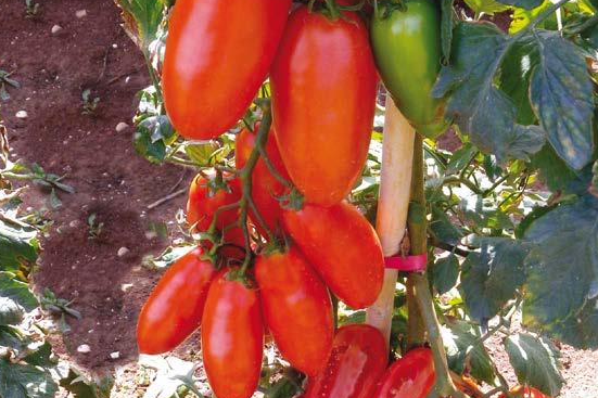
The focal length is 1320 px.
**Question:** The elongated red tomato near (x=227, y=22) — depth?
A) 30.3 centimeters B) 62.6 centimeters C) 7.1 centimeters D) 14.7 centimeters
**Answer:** B

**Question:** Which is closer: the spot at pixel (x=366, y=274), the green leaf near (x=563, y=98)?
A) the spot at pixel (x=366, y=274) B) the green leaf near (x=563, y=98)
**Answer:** B

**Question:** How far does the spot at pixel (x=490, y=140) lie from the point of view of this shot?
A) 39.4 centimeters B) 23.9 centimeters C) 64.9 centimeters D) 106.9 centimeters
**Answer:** C

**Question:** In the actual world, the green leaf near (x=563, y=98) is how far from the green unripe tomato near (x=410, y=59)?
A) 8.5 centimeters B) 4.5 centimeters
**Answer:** A

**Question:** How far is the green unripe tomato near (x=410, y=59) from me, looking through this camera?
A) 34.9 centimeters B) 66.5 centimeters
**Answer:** B

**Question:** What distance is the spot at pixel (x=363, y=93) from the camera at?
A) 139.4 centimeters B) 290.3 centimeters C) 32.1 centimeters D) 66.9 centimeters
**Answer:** D

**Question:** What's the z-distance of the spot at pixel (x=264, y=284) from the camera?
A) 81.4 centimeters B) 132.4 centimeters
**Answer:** A

